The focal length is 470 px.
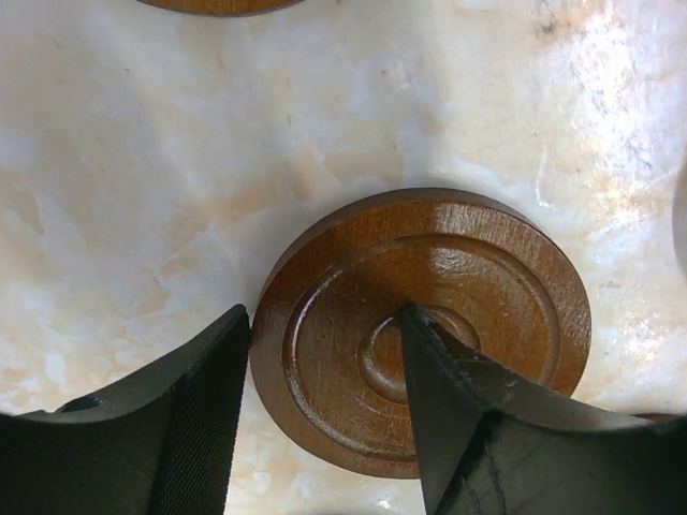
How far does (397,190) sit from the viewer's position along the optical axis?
0.137m

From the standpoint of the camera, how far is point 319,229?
137 mm

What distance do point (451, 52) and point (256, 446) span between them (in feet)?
0.507

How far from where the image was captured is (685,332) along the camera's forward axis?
162 mm

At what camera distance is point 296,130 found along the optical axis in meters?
0.129

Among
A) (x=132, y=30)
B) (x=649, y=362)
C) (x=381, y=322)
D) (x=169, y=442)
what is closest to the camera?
(x=169, y=442)

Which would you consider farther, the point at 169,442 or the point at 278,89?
the point at 278,89

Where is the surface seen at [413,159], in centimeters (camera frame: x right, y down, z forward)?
(2.0, -2.8, 13.4)

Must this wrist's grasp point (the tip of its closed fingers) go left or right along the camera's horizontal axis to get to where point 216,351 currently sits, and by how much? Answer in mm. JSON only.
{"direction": "left", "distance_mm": 22}

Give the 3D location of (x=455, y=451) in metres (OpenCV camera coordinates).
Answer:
(0.021, 0.037, 0.089)

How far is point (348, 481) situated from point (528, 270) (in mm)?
115

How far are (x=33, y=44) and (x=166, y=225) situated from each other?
0.193 feet

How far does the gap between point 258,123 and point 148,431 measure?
0.090 metres

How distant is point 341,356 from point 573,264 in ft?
0.260

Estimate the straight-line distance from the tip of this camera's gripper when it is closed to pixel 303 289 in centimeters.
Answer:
1.5

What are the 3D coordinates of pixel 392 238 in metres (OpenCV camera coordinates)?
(0.014, -0.005, 0.133)

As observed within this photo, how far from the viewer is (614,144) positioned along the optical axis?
5.25 inches

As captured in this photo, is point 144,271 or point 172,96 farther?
point 144,271

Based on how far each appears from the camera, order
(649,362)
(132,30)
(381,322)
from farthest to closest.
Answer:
(649,362)
(381,322)
(132,30)

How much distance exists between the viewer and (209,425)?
0.315ft

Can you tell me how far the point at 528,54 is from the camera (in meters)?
0.123

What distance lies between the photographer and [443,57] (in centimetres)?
12.3

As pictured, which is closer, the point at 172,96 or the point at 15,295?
the point at 172,96

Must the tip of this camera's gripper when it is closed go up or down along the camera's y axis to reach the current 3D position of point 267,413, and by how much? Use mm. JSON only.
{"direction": "down", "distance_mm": 35}

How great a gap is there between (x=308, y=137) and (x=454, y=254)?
0.054 m

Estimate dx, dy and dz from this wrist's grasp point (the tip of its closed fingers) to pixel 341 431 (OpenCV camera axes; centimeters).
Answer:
(0.6, 4.2, 1.3)

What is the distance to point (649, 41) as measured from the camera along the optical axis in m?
0.122
